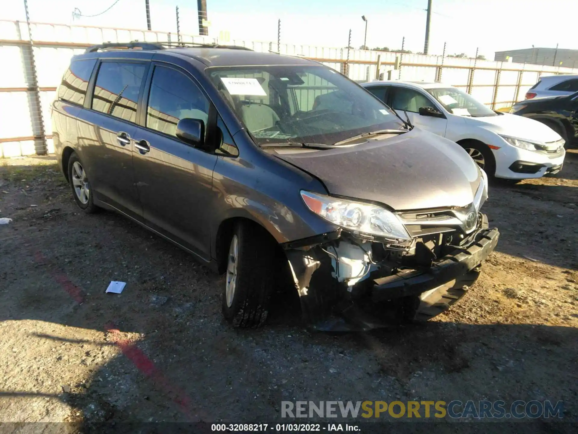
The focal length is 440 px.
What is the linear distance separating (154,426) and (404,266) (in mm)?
1685

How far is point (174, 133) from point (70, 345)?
5.62 feet

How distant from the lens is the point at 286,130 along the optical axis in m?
3.22

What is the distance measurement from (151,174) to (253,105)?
1.12 meters

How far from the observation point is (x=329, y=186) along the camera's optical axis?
262 centimetres

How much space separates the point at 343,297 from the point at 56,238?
11.8 ft

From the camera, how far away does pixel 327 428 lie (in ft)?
7.73

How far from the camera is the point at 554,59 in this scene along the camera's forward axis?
3766 cm

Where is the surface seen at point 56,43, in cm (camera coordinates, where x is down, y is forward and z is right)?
(-350, 888, -469)

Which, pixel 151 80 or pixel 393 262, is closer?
pixel 393 262

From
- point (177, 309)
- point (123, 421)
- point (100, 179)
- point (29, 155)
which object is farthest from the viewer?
point (29, 155)

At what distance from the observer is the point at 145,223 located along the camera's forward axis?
4086mm

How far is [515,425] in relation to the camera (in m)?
2.37

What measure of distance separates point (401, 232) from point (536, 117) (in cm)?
918

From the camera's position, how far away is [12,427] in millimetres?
2328

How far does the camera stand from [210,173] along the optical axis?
314 cm

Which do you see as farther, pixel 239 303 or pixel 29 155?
pixel 29 155

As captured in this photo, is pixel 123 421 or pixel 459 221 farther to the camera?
pixel 459 221

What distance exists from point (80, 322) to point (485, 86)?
1971 cm

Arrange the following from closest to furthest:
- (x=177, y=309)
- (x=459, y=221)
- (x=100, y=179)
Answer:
(x=459, y=221), (x=177, y=309), (x=100, y=179)

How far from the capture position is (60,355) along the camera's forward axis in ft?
9.55

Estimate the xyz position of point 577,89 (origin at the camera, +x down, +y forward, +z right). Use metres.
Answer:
(-3.52, 12.17, 7.96)

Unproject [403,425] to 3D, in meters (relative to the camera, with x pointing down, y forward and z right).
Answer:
(1.12, 2.36, 0.61)
